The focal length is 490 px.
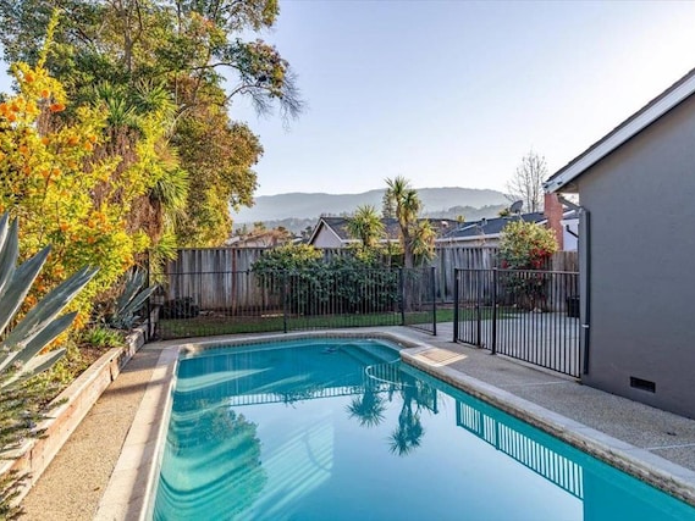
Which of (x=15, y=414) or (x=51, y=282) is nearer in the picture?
(x=15, y=414)

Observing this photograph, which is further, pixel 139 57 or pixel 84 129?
pixel 139 57

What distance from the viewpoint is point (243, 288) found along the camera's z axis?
48.0 feet

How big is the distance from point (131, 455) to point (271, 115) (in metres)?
13.9

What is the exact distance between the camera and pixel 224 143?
15.3 m

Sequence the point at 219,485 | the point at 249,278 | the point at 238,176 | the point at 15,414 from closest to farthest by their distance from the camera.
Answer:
the point at 15,414 < the point at 219,485 < the point at 249,278 < the point at 238,176

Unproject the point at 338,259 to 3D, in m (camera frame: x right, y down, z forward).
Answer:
(-0.26, -0.04, 14.58)

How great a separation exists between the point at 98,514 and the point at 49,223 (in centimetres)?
322

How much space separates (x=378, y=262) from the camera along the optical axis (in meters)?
15.3

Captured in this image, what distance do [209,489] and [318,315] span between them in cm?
959

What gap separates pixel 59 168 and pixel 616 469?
6492 millimetres

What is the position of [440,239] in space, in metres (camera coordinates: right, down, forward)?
(4.85, -1.08, 25.52)

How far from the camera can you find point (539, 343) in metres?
9.87

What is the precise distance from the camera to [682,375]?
550 centimetres

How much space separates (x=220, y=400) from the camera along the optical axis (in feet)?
25.7

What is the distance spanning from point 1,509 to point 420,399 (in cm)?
633

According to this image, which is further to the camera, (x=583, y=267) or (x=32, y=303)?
(x=583, y=267)

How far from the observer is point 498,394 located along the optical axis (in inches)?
258

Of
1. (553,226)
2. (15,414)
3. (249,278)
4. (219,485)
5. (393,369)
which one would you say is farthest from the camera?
(553,226)

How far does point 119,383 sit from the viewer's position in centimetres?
718

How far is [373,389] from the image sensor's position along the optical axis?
8.47 meters

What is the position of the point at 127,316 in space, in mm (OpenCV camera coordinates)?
(-4545, 1161, 9973)

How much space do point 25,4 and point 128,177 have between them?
11.6m
